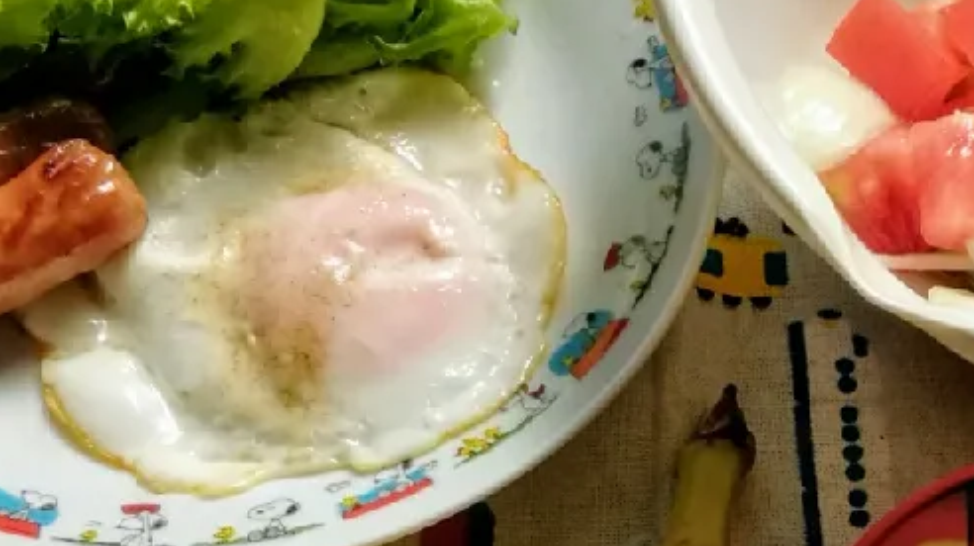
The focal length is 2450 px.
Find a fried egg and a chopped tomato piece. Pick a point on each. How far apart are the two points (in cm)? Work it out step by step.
Fried egg: pixel (307, 289), depth ~ 43.6 cm
Chopped tomato piece: pixel (937, 184), depth ~ 40.5 cm
Gap across the image ~ 11.1 cm
Depth gap = 43.6 - 40.5 = 3.1 cm
Total distance = sqrt(gap across the image**2 + depth gap**2) = sqrt(11.1**2 + 3.1**2) = 11.5 cm
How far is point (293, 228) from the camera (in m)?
0.441
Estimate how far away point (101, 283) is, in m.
0.440
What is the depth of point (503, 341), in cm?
44.1
